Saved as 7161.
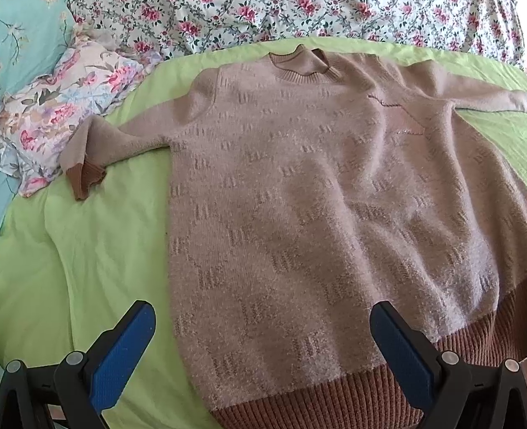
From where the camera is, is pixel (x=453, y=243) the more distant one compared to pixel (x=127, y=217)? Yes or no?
no
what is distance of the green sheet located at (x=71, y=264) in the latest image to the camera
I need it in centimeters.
23.9
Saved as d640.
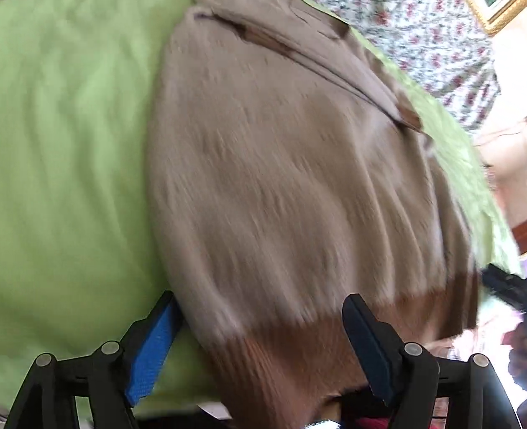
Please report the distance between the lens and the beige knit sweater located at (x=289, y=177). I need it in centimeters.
15.9
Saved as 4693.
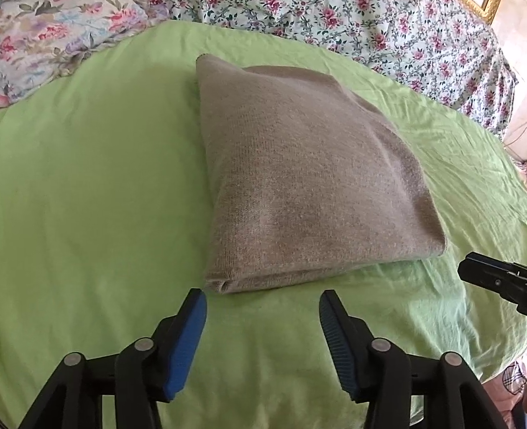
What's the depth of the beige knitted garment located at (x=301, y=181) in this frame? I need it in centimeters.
17.1
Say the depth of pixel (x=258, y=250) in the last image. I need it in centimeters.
14.5
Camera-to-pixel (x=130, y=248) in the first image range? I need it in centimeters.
24.8
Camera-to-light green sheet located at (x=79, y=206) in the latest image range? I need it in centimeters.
16.6
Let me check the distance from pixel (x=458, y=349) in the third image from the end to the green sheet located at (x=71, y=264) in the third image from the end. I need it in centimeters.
39.9
